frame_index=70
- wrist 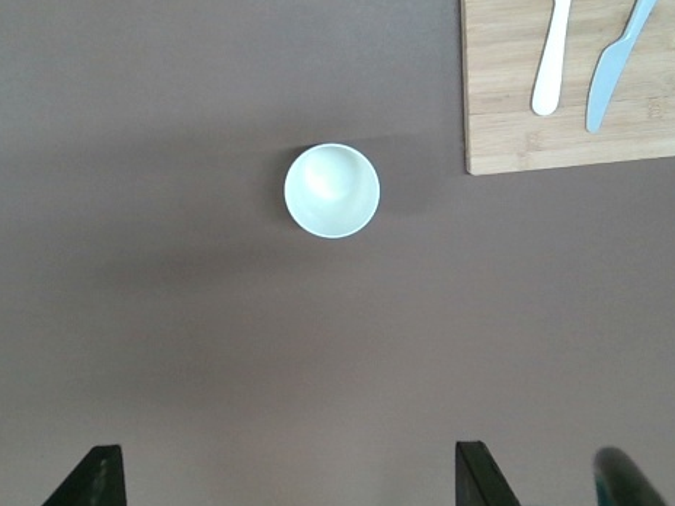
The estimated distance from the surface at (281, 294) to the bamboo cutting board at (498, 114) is 0.265 metres.
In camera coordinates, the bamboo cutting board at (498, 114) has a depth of 0.498 metres.
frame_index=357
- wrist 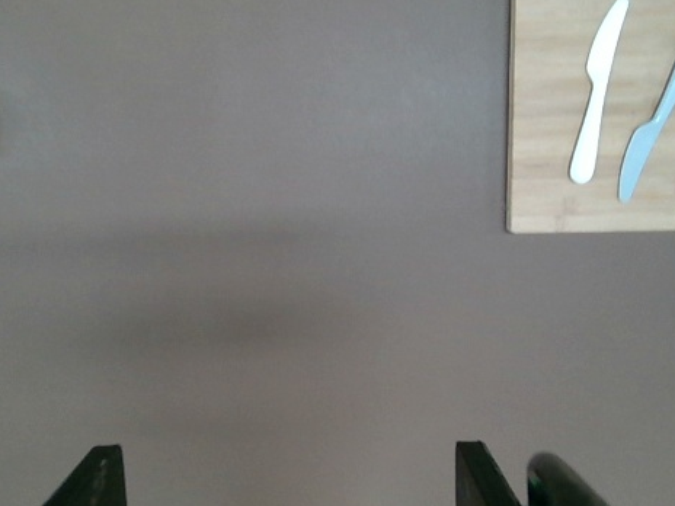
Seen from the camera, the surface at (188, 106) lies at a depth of 0.557 metres.
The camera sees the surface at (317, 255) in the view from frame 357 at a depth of 0.581 metres.
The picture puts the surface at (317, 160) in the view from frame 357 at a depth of 0.565 metres.
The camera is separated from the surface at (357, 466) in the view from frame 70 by 0.630 metres.
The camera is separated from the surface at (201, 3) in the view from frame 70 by 0.476 metres.
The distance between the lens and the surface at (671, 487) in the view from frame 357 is 0.622 metres.
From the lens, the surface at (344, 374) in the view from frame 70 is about 0.592 metres away.
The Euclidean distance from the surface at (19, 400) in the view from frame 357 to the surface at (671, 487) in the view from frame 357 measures 0.723 metres.
